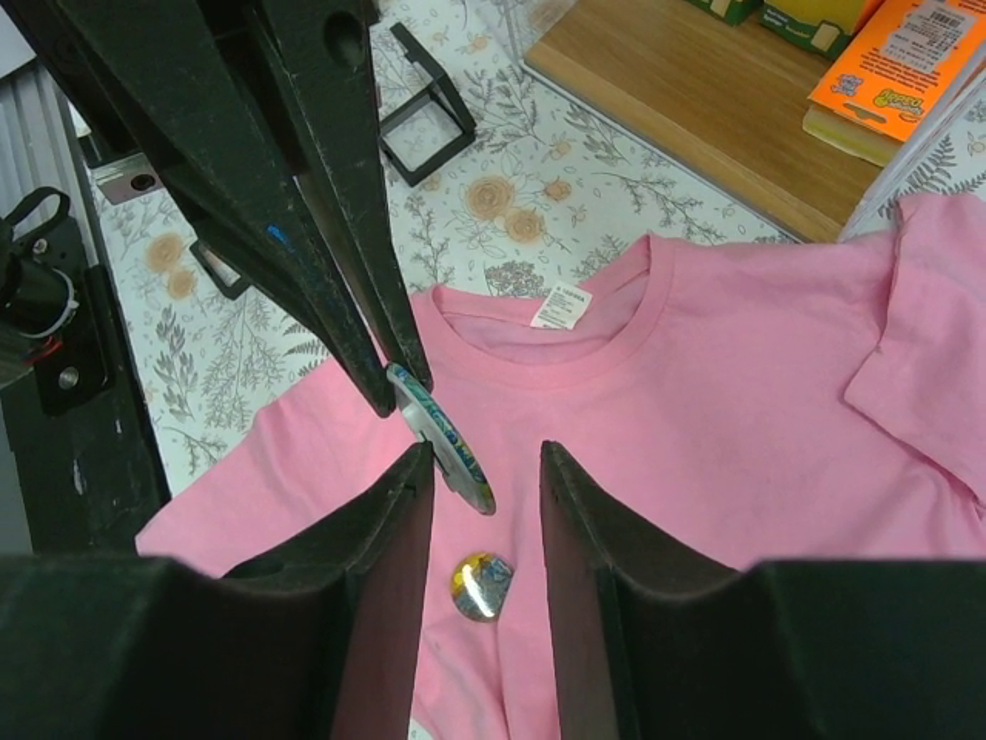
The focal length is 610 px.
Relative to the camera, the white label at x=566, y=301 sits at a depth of 0.443 m.
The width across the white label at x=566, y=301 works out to 0.029 m.
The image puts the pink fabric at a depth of 0.394 m.
